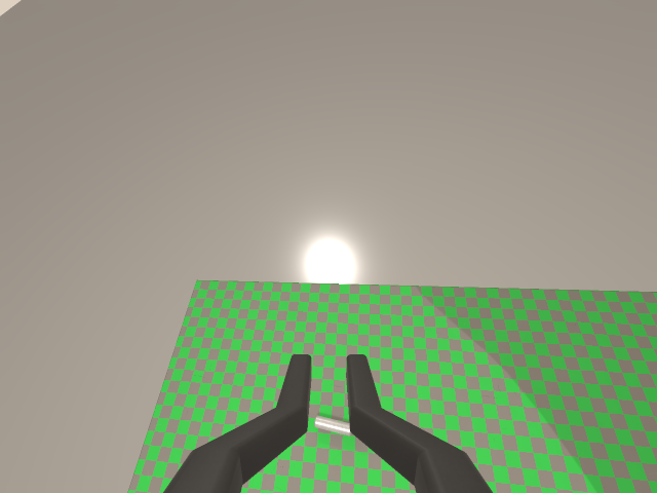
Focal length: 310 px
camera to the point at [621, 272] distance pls Maybe 127.6cm.
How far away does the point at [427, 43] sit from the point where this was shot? The point at [427, 43] sits about 234.4cm away.
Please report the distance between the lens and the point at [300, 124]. 201.4cm.
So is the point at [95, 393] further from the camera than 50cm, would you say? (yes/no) Yes.
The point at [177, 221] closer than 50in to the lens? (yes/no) No.
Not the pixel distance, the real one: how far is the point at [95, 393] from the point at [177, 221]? ~87.4cm
